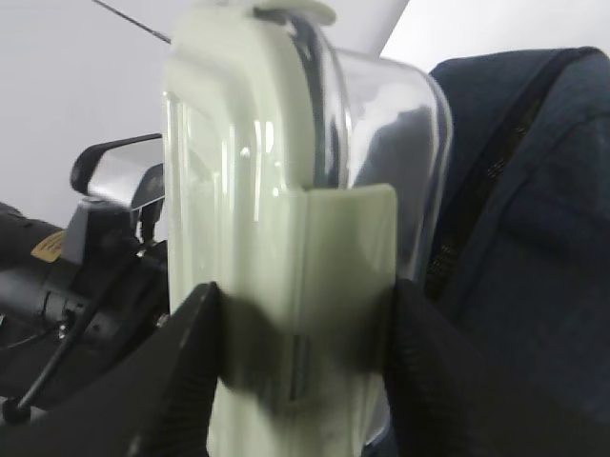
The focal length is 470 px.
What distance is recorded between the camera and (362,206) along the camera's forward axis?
0.091m

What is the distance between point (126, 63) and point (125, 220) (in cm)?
47.4

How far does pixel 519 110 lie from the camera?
19.9 centimetres

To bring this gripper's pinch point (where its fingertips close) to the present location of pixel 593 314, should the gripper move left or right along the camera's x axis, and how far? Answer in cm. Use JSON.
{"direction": "right", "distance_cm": 9.7}

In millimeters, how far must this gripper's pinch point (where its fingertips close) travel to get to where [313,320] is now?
26

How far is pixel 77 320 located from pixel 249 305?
0.659 ft

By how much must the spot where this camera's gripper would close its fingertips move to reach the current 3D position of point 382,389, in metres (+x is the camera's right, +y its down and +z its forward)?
(0.020, 0.018, -0.007)

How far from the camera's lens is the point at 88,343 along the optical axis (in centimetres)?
26.1

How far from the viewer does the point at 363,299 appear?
98 mm

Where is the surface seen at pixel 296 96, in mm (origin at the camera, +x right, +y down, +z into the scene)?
(-2, -23, 92)

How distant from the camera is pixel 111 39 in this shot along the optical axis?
0.656 metres

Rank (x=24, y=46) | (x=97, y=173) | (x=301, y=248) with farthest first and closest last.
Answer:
1. (x=24, y=46)
2. (x=97, y=173)
3. (x=301, y=248)

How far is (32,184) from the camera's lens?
2.363 feet

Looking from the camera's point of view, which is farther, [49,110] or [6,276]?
[49,110]

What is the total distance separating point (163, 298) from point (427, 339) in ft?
0.698

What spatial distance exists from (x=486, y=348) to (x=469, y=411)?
0.127 meters

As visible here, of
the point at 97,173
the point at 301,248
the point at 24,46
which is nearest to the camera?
the point at 301,248

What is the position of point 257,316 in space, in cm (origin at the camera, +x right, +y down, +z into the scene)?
(-1.0, 2.2, 9.8)

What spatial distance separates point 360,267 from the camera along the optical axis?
95mm

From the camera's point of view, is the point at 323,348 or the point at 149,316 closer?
the point at 323,348

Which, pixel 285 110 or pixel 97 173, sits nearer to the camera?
pixel 285 110

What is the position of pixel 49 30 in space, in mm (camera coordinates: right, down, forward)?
(-346, -242, 632)

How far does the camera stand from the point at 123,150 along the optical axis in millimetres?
274

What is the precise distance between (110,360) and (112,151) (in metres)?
0.116

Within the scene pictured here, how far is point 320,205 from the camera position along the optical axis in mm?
88

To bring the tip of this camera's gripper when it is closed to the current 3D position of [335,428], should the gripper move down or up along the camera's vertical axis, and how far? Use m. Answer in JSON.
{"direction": "down", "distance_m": 0.027}

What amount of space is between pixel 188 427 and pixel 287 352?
0.024 m
